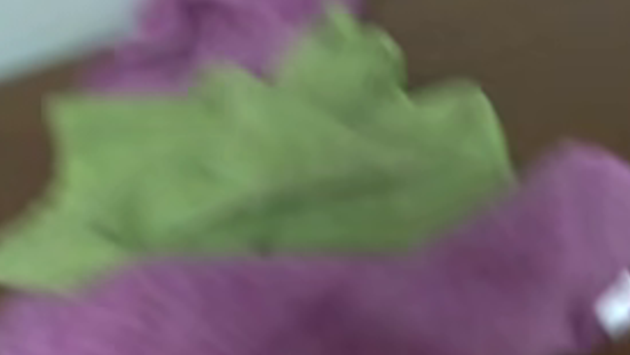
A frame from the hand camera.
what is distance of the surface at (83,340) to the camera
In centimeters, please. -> Around 31 cm.
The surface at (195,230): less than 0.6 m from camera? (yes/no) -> Yes.
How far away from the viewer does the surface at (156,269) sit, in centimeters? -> Around 30 cm.
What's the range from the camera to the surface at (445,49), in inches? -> Around 18 in.
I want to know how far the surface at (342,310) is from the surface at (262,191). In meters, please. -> Around 0.08 m.
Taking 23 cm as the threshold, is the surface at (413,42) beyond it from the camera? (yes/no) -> Yes.
